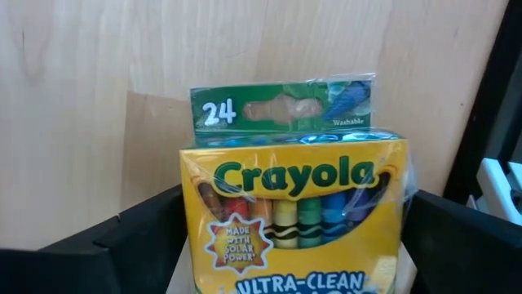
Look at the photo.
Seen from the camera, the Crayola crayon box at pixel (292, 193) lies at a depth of 7.9 cm.
